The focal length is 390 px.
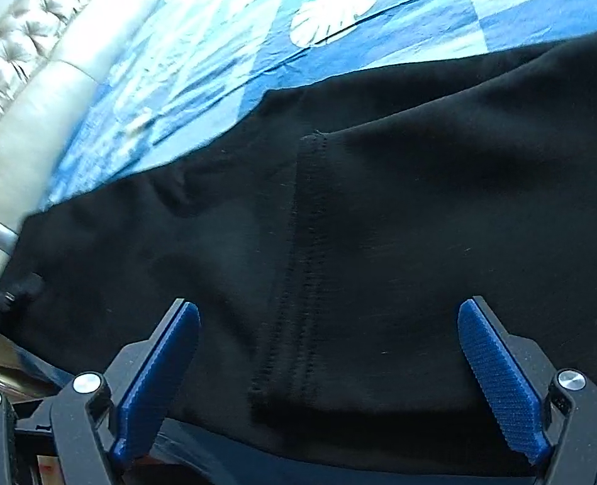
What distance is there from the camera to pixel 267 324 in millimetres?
175

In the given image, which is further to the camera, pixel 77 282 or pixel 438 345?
pixel 77 282

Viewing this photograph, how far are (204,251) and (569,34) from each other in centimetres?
25.3

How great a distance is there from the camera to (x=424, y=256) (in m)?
0.138

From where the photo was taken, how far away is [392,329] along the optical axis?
0.136 metres

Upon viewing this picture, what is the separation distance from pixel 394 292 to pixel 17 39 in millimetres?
1516

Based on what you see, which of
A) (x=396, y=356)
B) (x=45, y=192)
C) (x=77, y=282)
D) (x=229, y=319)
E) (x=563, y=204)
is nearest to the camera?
(x=563, y=204)

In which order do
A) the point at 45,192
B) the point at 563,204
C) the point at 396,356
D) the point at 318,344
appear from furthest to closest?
the point at 45,192
the point at 318,344
the point at 396,356
the point at 563,204

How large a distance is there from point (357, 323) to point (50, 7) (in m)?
1.621

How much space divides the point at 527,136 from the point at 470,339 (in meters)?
0.079

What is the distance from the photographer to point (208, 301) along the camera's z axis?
0.714 feet

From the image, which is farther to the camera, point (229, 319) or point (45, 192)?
point (45, 192)

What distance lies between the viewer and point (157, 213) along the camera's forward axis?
300mm

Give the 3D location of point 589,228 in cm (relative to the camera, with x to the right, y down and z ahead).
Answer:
(9.2, -0.2, 9.7)

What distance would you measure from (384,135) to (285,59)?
20.7 centimetres

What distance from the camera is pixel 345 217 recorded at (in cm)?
16.7

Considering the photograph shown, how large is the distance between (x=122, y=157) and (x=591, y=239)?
2.021 feet

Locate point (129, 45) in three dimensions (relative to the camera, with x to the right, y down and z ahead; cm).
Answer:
(-64.4, -70.2, 119.5)

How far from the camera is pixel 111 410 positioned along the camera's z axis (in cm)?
7.2

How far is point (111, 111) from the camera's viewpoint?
2.763 feet

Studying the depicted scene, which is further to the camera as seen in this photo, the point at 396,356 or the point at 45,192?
the point at 45,192

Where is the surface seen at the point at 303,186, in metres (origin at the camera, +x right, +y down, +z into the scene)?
(0.002, -0.027, 0.185)

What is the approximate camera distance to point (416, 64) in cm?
18.6
